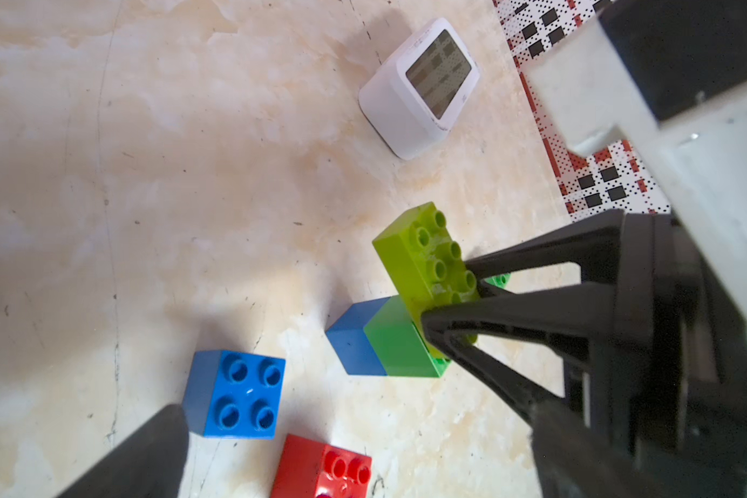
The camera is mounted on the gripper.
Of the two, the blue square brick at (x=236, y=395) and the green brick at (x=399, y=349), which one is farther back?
The green brick
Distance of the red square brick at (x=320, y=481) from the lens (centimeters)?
17.0cm
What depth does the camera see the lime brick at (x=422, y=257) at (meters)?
0.163m
